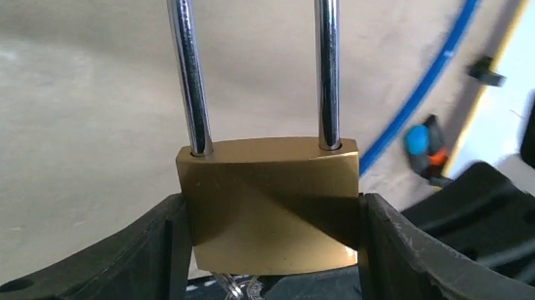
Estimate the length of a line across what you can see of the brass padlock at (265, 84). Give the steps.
Physical size ≈ 4.6 cm
Opposite edges: (182, 89), (338, 81)
Size in the image = √((338 − 182)² + (89 − 81)²) = 156 px
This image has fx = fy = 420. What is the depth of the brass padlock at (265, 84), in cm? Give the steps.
Depth = focal length × physical size / size in the image = 420 × 4.6 / 156 = 12.4 cm
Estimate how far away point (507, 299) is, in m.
0.06
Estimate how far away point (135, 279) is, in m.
0.09
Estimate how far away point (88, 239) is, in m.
0.23
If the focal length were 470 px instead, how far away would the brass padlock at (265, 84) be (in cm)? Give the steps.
Depth = focal length × physical size / size in the image = 470 × 4.6 / 156 = 13.9 cm
